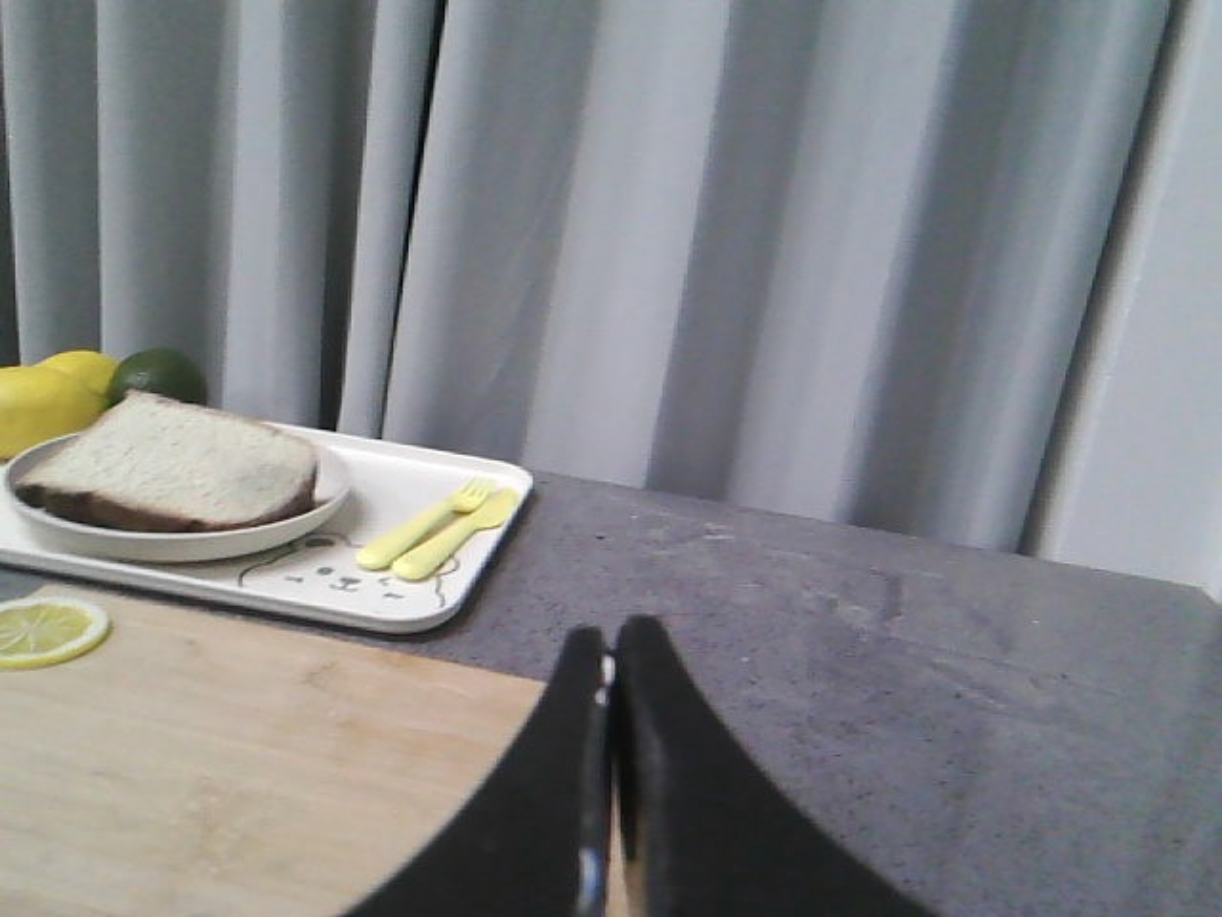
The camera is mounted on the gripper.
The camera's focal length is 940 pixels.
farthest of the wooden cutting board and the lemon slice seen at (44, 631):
the lemon slice
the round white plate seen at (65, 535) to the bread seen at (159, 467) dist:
0.06 m
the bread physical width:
0.14 m
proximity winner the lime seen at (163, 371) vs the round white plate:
the round white plate
